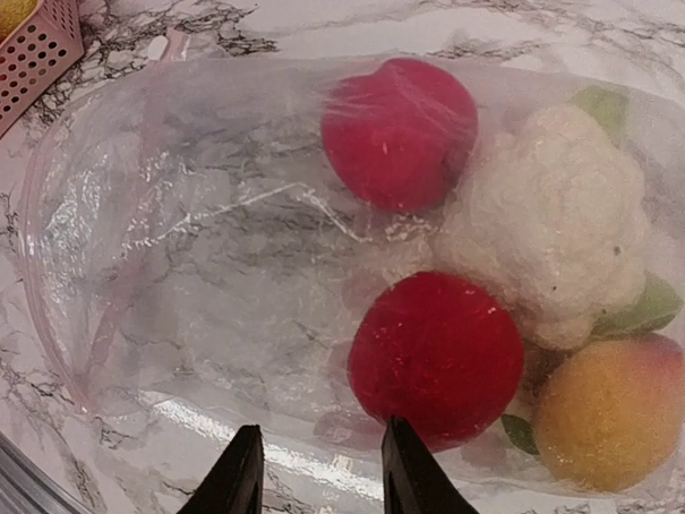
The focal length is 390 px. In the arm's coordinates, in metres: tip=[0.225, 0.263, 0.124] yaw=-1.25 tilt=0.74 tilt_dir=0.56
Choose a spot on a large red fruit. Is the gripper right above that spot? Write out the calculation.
Large red fruit: pixel (437, 358)
Going straight down, the gripper lands at: (349, 404)
Gap right in the picture ≈ 0.033 m
Gap up in the picture ≈ 0.019 m
Picture right, in the arm's axes = (cos(yaw), sin(yaw)) = (cos(-1.25), sin(-1.25)) = (0.315, -0.949)
Picture up, in the arm's axes = (-sin(yaw), cos(yaw)) = (0.949, 0.315)
Move = gap right · picture right + gap up · picture up = 0.033 · (0.315, -0.949) + 0.019 · (0.949, 0.315) = (0.028, -0.025) m
New position = tip + move = (0.225, 0.263) + (0.028, -0.025) = (0.253, 0.238) m
Length of the move = √(0.028² + (-0.025)²) = 0.038 m
Lined up (within 0.02 m)? 0.038 ≥ 0.02, so no
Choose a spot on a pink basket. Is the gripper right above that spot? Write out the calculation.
Pink basket: pixel (44, 46)
Going straight down, the gripper lands at: (349, 404)
Gap right in the picture ≈ -0.281 m
Gap up in the picture ≈ 0.282 m
Picture right, in the arm's axes = (cos(yaw), sin(yaw)) = (cos(-1.25), sin(-1.25)) = (0.315, -0.949)
Picture up, in the arm's axes = (-sin(yaw), cos(yaw)) = (0.949, 0.315)
Move = gap right · picture right + gap up · picture up = -0.281 · (0.315, -0.949) + 0.282 · (0.949, 0.315) = (0.179, 0.355) m
New position = tip + move = (0.225, 0.263) + (0.179, 0.355) = (0.404, 0.618) m
Length of the move = √(0.179² + 0.355²) = 0.398 m
Lined up (within 0.02 m)? 0.398 ≥ 0.02, so no
